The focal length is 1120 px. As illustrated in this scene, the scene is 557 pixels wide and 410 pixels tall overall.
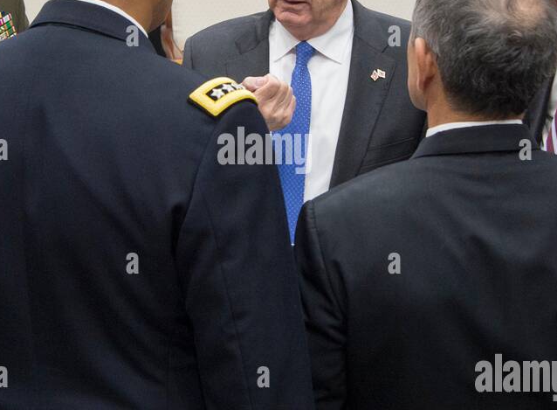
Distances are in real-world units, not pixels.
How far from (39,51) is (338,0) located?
3.24 ft

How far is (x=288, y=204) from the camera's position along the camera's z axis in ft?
7.37

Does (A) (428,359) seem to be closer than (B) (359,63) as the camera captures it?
Yes

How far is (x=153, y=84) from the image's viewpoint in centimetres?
137

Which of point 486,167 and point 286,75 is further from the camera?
point 286,75

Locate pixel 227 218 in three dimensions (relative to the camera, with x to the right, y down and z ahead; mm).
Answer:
(-62, 16, 1356)

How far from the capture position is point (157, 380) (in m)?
1.41

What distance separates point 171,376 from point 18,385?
198 millimetres

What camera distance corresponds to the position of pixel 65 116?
4.42 feet

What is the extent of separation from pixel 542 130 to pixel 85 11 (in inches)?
47.1

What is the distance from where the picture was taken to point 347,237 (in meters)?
1.48

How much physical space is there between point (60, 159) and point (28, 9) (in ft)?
9.82

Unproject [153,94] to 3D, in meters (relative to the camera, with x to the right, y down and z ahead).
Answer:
(-0.15, -0.13, 1.36)

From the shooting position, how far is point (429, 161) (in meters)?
1.51

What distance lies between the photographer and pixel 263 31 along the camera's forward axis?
7.66 feet

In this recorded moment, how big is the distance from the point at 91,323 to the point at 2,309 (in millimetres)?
122

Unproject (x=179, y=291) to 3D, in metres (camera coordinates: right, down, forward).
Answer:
(-0.12, 0.11, 1.39)

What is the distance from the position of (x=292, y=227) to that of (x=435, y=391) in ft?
2.66

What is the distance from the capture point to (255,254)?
138 cm

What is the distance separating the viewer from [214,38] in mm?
2350

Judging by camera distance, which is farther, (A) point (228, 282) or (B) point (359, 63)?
(B) point (359, 63)
